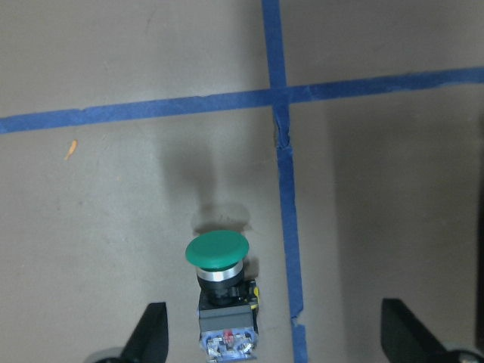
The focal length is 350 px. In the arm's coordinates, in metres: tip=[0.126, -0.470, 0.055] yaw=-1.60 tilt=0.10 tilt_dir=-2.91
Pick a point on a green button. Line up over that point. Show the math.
Green button: pixel (218, 253)
Spot straight below the gripper: (260, 245)
Offset right in the picture ≈ -0.026 m
Offset up in the picture ≈ 0.007 m (as if seen from straight overhead; perspective puts the point's pixel below the landing spot)
Picture right, in the arm's axes = (cos(yaw), sin(yaw)) = (cos(-1.60), sin(-1.60)) = (-0.029, -1.000)
Picture up, in the arm's axes = (-sin(yaw), cos(yaw)) = (1.000, -0.029)
Move = offset right * picture right + offset up * picture up = -0.026 * (-0.029, -1.000) + 0.007 * (1.000, -0.029) = (0.008, 0.026) m
Goal = tip + move = (0.126, -0.470) + (0.008, 0.026) = (0.134, -0.444) m
Distance to move = sqrt(0.008^2 + 0.026^2) = 0.027 m
Already lined up (within 0.02 m)? 0.027 >= 0.02, so no
